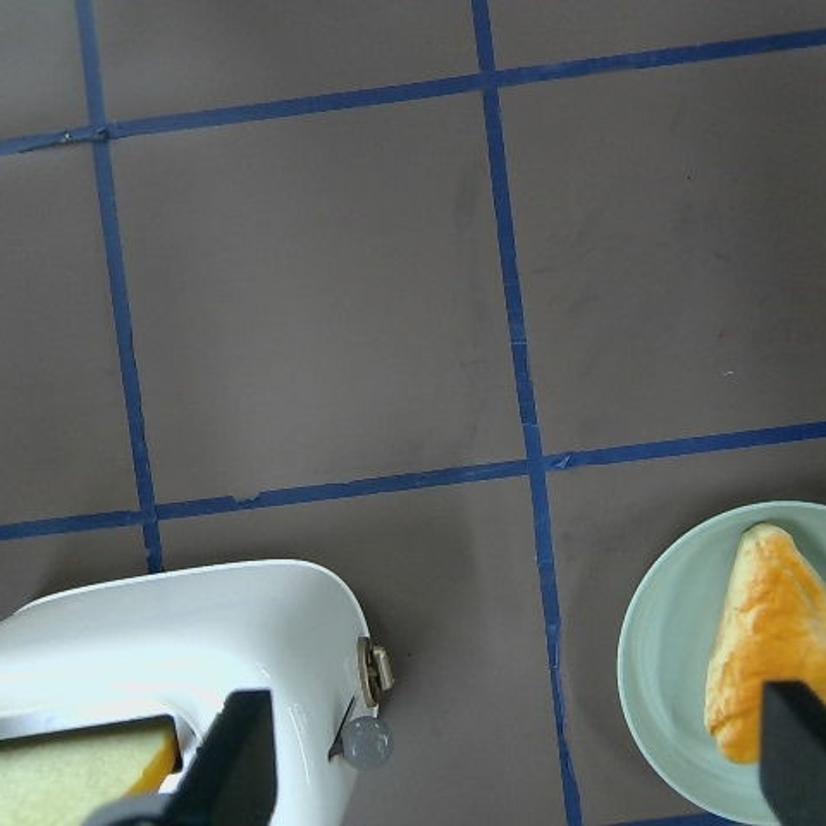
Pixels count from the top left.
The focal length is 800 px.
Give me the range from the camera to the plate. Reply in plain English. -> The plate sits 0.497 m from the camera.
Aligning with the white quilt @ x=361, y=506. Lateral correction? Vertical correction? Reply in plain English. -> I can't spot any white quilt.
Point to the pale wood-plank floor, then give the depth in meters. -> The camera can't see the pale wood-plank floor from here.
My fingers need to get to the lever knob @ x=365, y=740. Left or right, up or down, forward or back, by how much each? Reply in plain English. -> My fingers reach the lever knob @ x=365, y=740 once I move 0.053 m left, 0.110 m down and 0.196 m forward.
